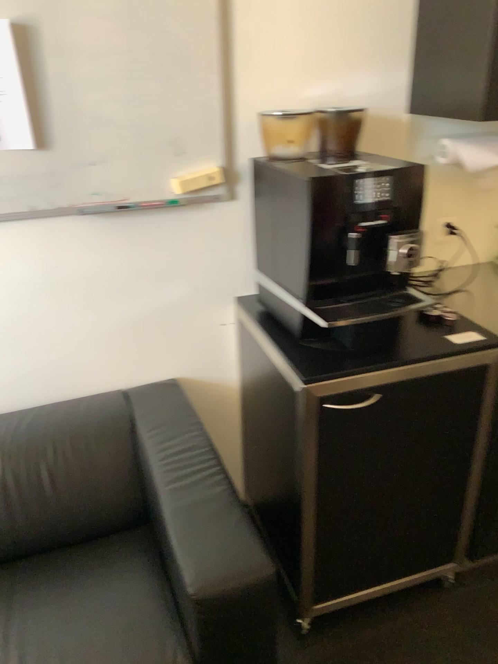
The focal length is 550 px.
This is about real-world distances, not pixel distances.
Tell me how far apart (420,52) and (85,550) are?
1.76 m

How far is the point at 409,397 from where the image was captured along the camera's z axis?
1.46 m

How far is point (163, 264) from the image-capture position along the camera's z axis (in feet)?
5.59

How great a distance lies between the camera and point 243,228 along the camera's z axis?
1741mm

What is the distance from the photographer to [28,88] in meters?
1.38

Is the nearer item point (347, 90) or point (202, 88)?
point (202, 88)

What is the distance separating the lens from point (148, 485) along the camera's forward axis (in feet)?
4.88

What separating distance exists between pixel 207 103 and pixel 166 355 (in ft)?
2.61

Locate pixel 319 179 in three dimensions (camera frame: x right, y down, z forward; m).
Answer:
(0.16, -0.34, 1.27)

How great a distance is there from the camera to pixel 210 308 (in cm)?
182

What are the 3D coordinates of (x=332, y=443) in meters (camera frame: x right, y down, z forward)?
(0.22, 0.31, 1.44)

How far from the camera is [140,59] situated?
4.72 ft

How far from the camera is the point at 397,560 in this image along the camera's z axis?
1.75 metres

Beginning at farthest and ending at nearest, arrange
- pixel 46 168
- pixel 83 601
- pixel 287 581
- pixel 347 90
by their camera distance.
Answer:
pixel 287 581 > pixel 347 90 > pixel 46 168 > pixel 83 601

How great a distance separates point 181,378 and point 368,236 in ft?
2.78

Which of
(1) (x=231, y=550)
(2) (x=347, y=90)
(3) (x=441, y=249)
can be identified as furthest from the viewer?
(3) (x=441, y=249)

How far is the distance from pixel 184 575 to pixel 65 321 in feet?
2.85

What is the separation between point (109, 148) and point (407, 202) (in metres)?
0.81

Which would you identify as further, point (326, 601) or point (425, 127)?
point (425, 127)

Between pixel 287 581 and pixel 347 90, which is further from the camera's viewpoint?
pixel 287 581

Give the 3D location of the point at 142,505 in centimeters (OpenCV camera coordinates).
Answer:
(-31, 53, 161)

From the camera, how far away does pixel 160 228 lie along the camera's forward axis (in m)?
1.66

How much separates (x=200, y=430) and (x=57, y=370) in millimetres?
489
